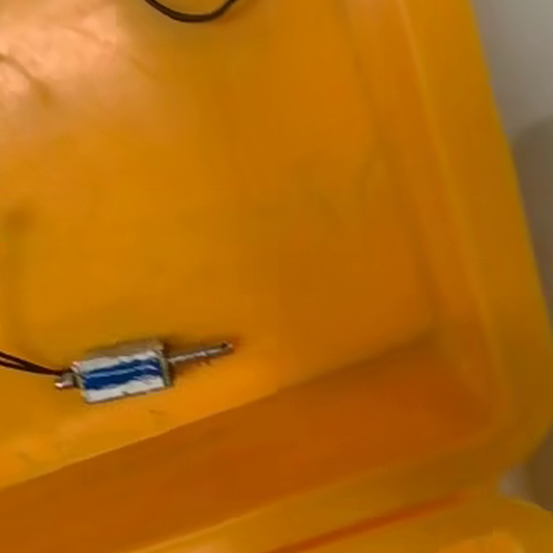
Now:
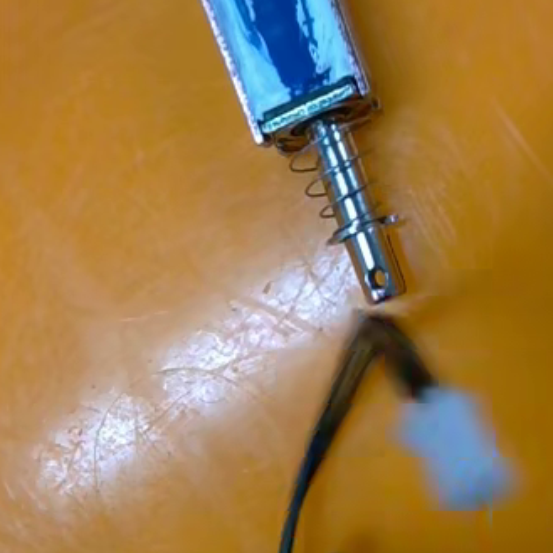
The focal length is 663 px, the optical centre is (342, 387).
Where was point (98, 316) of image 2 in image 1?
out of view
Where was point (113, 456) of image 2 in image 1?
out of view
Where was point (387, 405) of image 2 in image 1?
out of view
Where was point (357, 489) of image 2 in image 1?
out of view
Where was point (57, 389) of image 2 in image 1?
out of view
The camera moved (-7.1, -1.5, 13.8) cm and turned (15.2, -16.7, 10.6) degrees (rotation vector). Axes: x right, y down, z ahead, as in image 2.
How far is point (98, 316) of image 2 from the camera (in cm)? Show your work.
Same point in image 1: out of view, so can't triangulate
Depth ≈ 10.1 cm
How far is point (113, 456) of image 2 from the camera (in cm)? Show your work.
Same point in image 1: out of view, so can't triangulate
Depth ≈ 10.4 cm
